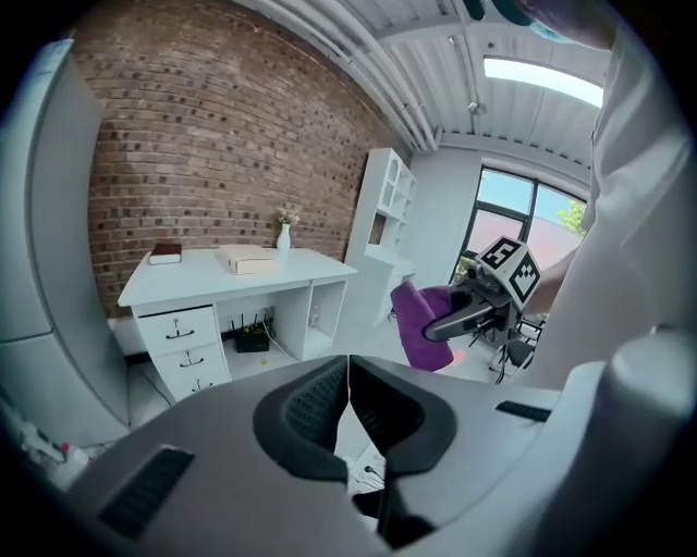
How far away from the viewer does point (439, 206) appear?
2391 millimetres

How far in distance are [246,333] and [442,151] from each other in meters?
3.739

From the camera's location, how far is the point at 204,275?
594mm

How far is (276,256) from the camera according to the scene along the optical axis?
109.7cm

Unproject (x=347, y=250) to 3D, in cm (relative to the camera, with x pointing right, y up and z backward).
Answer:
(-2.7, 31.4, -198.2)

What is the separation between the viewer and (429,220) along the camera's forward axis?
2.504 metres

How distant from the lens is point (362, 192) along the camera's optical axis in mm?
1760

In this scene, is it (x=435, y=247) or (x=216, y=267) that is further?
(x=435, y=247)

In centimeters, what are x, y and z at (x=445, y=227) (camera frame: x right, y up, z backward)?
(154.6, 78.9, -239.5)

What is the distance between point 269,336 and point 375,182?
1.891 metres

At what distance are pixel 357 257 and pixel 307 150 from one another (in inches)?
47.50

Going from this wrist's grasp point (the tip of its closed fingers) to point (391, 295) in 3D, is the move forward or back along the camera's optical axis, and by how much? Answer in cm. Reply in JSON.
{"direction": "forward", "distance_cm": 14.9}

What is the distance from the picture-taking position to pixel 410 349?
23.2cm

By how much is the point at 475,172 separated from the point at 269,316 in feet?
11.371

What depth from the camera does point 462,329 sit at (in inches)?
7.94

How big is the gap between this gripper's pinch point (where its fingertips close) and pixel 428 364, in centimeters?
18.9

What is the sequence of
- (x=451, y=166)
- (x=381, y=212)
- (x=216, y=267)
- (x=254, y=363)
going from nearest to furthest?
(x=216, y=267) → (x=254, y=363) → (x=381, y=212) → (x=451, y=166)

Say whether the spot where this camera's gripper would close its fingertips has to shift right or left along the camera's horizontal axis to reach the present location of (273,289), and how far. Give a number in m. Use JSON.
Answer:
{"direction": "left", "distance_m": 0.373}

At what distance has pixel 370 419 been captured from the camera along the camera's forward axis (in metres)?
0.081

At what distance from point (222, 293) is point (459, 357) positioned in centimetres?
230.1

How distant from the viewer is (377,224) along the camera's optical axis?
2.249 metres

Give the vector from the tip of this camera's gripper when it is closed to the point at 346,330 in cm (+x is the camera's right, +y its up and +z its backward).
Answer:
(-4.6, -55.8, -171.2)

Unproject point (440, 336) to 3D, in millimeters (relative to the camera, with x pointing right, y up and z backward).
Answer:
(132, -88, -216)

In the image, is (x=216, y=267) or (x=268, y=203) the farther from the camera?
(x=268, y=203)

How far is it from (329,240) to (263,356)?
1.305m

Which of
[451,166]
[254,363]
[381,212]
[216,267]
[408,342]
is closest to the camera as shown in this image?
[408,342]
